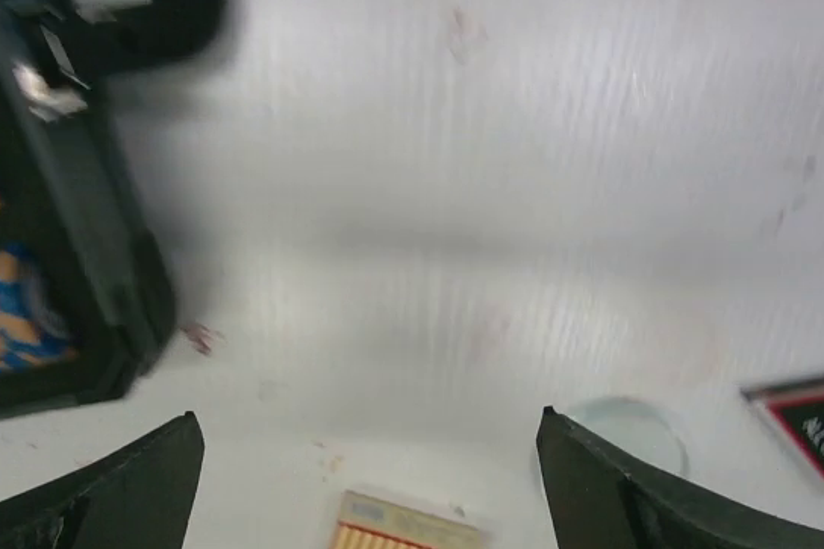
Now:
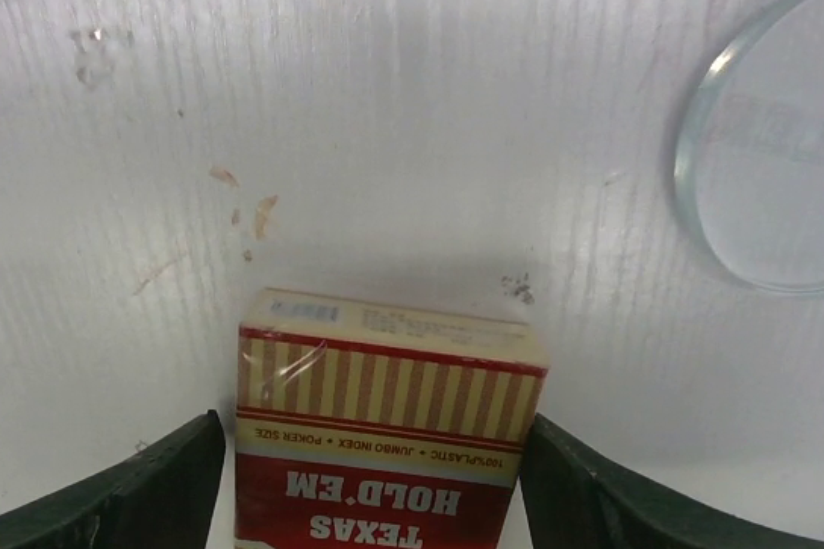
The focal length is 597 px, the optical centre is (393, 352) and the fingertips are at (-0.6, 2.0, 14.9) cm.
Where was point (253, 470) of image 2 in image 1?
out of view
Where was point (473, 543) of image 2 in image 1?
out of view
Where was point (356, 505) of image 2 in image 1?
out of view
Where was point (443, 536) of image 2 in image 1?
out of view
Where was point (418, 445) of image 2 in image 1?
out of view
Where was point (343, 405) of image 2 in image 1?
out of view
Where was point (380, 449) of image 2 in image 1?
out of view
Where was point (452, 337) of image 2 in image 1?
[437, 536]
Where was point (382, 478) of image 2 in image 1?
out of view
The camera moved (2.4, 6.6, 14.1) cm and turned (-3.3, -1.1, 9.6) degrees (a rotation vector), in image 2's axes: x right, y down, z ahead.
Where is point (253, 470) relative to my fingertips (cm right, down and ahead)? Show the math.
Same point in image 1: out of view, so can't triangulate
Estimated depth ≈ 13.8 cm
Right of the camera = (x - centre x) * depth / focal length = (253 - 393) * 13.8 / 597 = -3.2 cm
Down from the camera = (y - centre y) * depth / focal length = (470 - 352) * 13.8 / 597 = 2.7 cm
Offset = (right, down, depth) - fingertips = (-3.2, 2.7, 13.8) - (-0.6, 2.0, 14.9) = (-2.6, 0.7, -1.1) cm
If I closed now, would that point be between the fingertips? maybe
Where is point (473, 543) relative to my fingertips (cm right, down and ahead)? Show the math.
Same point in image 1: out of view, so can't triangulate
Estimated depth ≈ 14.6 cm
Right of the camera = (x - centre x) * depth / focal length = (473 - 393) * 14.6 / 597 = 2.0 cm
Down from the camera = (y - centre y) * depth / focal length = (543 - 352) * 14.6 / 597 = 4.7 cm
Offset = (right, down, depth) - fingertips = (2.0, 4.7, 14.6) - (-0.6, 2.0, 14.9) = (2.6, 2.7, -0.3) cm
If I closed now, would that point be between the fingertips? maybe
